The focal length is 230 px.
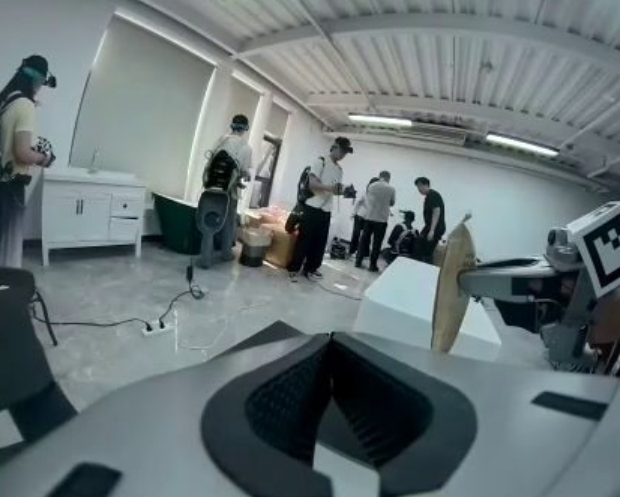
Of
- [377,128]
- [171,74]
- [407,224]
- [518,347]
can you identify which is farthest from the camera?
[377,128]

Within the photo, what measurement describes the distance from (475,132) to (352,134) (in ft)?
8.080

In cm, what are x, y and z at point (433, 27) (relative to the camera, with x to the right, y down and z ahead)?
(103.7, -186.4, 124.0)

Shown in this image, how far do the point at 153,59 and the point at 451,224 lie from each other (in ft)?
17.605

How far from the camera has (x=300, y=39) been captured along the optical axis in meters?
1.914

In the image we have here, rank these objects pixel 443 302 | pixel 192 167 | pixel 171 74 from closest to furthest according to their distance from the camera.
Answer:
1. pixel 443 302
2. pixel 171 74
3. pixel 192 167

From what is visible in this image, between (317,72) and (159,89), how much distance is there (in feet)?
7.424

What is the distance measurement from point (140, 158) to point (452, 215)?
5112 millimetres

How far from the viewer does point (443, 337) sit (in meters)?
0.245

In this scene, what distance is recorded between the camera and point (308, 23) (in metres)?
1.794

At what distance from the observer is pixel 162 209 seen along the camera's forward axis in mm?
2317

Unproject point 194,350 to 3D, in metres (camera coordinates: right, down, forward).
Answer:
(-0.693, 0.622, 1.252)

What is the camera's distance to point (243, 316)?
1.739 metres

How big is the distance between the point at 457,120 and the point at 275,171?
139.48 inches

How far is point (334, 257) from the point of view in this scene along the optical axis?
3941 millimetres

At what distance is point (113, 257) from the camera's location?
190.5cm

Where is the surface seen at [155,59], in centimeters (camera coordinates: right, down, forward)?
(-186.5, -215.0, 184.0)

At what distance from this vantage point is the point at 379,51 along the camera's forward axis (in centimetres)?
204.5

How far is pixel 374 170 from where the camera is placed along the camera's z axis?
4.499 meters

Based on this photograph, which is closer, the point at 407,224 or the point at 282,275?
the point at 282,275

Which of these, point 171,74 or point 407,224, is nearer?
point 171,74

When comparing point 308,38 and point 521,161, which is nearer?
point 308,38

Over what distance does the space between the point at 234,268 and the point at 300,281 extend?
778 millimetres
